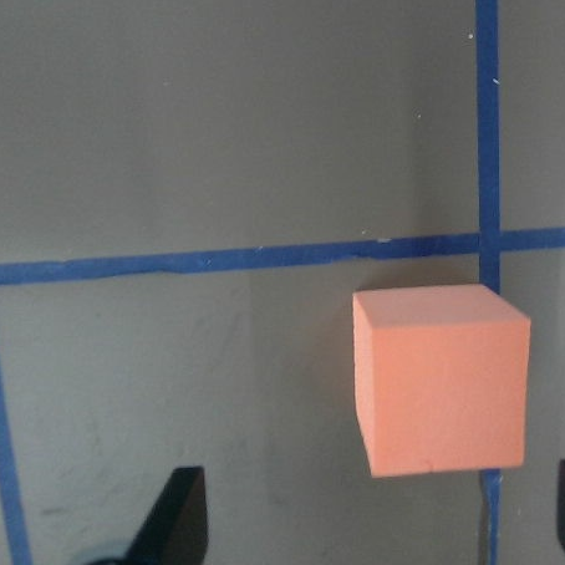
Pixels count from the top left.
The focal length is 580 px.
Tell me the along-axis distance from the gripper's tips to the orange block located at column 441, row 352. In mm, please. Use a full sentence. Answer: Moving straight along its axis, the tool tip reaches the level of the orange block located at column 441, row 352 after 60 mm.
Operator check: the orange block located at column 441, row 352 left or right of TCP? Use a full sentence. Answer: The lateral correction needed for the orange block located at column 441, row 352 is to the right.
